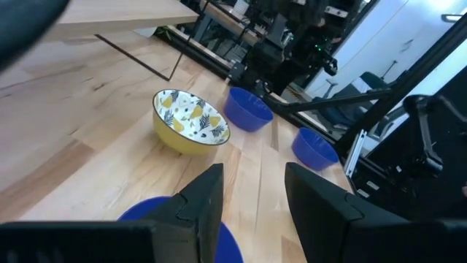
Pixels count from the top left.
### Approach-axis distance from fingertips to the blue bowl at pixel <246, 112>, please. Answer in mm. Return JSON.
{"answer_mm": 384}

